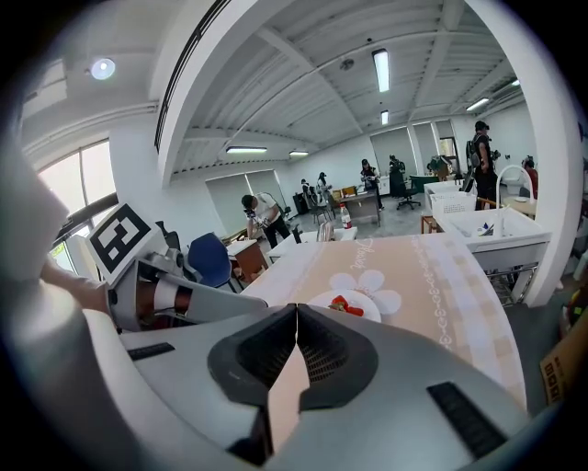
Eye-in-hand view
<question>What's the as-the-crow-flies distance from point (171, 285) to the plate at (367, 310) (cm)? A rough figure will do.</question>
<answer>29 cm</answer>
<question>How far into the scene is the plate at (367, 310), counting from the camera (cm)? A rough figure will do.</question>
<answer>23 cm</answer>
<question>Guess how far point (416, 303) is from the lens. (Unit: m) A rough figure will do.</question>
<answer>0.19 m</answer>
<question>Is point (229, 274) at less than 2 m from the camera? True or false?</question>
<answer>True</answer>
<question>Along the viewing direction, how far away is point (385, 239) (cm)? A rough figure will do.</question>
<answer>42 cm</answer>
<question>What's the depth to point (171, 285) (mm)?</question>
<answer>85 mm</answer>
